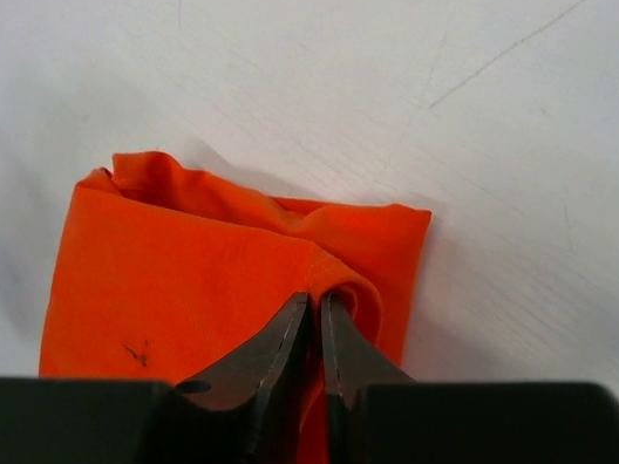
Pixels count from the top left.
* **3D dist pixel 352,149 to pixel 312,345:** 0.14 m
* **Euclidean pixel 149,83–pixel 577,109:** 0.26 m
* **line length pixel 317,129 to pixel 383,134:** 0.04 m
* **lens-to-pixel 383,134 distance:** 0.22 m
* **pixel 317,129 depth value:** 0.24 m
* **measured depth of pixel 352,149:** 0.22 m
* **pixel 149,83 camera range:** 0.32 m
